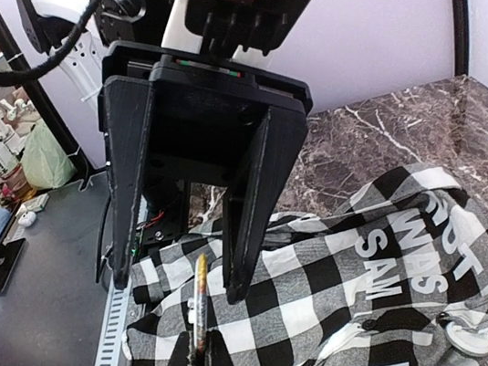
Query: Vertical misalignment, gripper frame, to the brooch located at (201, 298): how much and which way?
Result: 1.8 centimeters up
